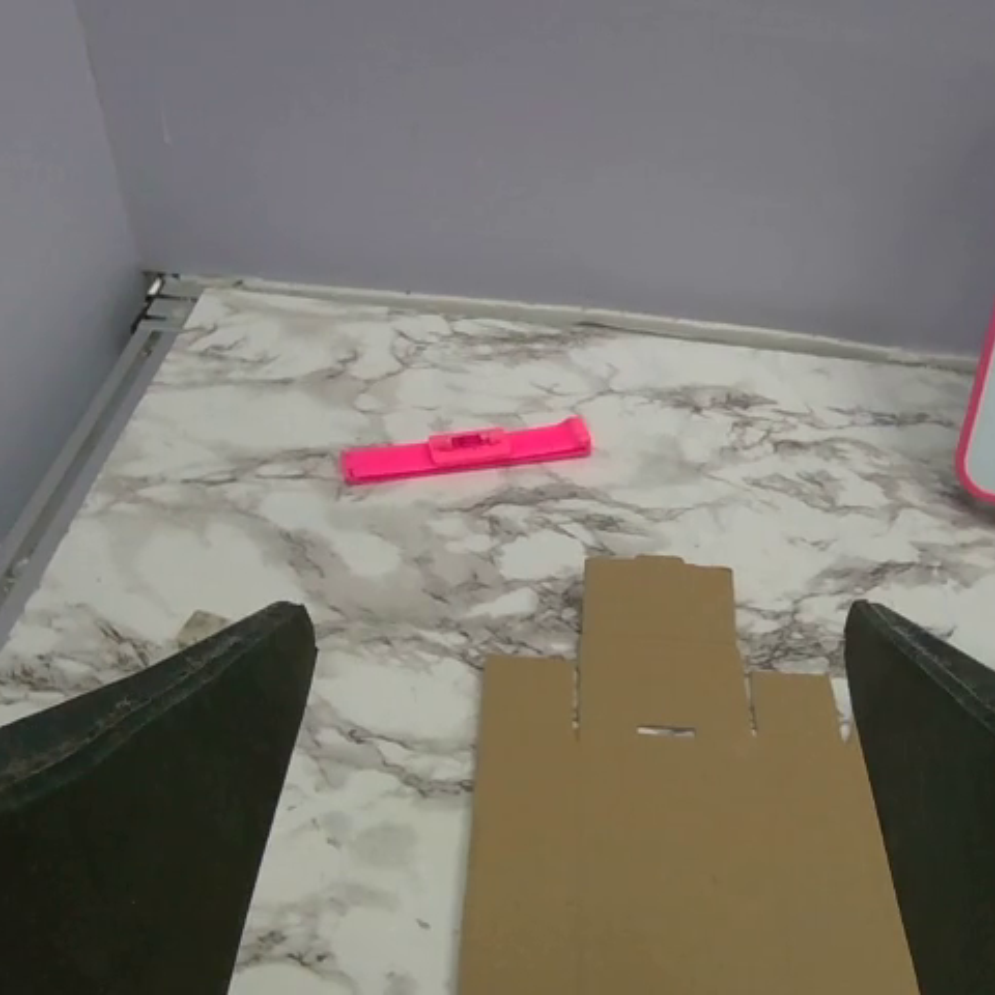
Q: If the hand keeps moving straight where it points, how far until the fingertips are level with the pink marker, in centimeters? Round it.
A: Still 32 cm.
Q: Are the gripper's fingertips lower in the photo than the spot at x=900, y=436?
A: Yes.
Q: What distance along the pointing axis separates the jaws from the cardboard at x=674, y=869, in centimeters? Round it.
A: Something like 5 cm.
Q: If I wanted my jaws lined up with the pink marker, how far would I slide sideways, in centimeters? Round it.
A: Maybe 7 cm to the left.
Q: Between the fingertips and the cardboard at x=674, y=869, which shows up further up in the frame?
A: The fingertips are further up in the frame.
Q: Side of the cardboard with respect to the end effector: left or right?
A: That's right.
